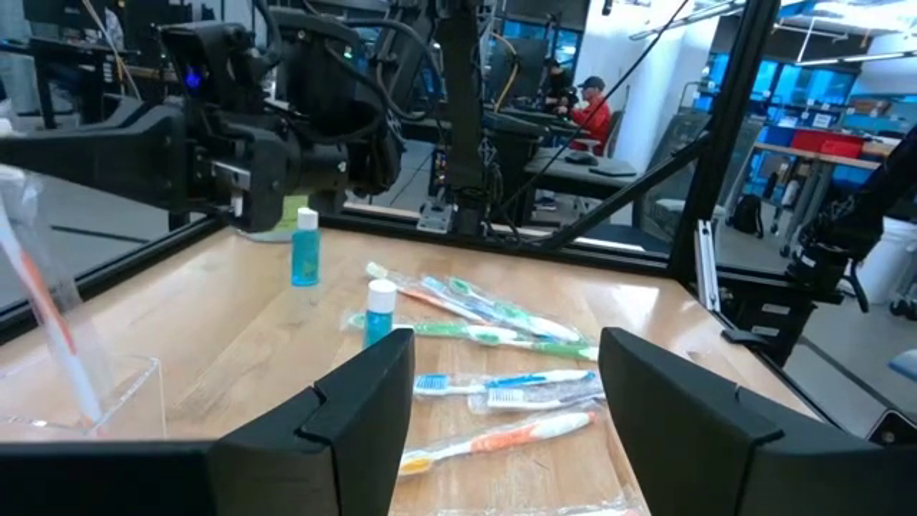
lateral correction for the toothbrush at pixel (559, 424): right
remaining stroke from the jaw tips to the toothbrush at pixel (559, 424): 0.207 metres
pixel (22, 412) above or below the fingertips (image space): below
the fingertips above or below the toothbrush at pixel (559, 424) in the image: above
